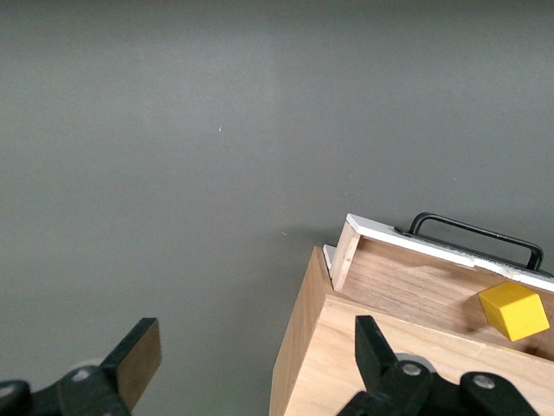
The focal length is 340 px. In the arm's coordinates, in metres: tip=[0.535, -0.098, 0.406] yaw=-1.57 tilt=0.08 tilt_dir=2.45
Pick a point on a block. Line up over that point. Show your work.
Block: at (512, 308)
Spot straight below the gripper: (286, 211)
Gap right in the picture ~ 0.275 m
Gap up in the picture ~ -0.094 m
Picture right, in the arm's axes = (cos(yaw), sin(yaw)) = (cos(-1.57), sin(-1.57)) = (0.001, -1.000)
Picture up, in the arm's axes = (-sin(yaw), cos(yaw)) = (1.000, 0.001)
Move = gap right * picture right + gap up * picture up = 0.275 * (0.001, -1.000) + (-0.094) * (1.000, 0.001) = (-0.094, -0.275) m
Target = tip + move = (0.535, -0.098) + (-0.094, -0.275) = (0.441, -0.373) m
Distance to move = sqrt((-0.094)**2 + (-0.275)**2) = 0.291 m
Lined up before the move (within 0.02 m)? 0.291 >= 0.02, so no
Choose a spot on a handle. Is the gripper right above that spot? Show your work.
Handle: at (533, 263)
Spot straight below the gripper: (286, 211)
Gap right in the picture ~ 0.313 m
Gap up in the picture ~ -0.049 m
Picture right, in the arm's axes = (cos(yaw), sin(yaw)) = (cos(-1.57), sin(-1.57)) = (0.001, -1.000)
Picture up, in the arm's axes = (-sin(yaw), cos(yaw)) = (1.000, 0.001)
Move = gap right * picture right + gap up * picture up = 0.313 * (0.001, -1.000) + (-0.049) * (1.000, 0.001) = (-0.049, -0.313) m
Target = tip + move = (0.535, -0.098) + (-0.049, -0.313) = (0.486, -0.411) m
Distance to move = sqrt((-0.049)**2 + (-0.313)**2) = 0.317 m
Lined up (within 0.02 m)? 0.317 >= 0.02, so no
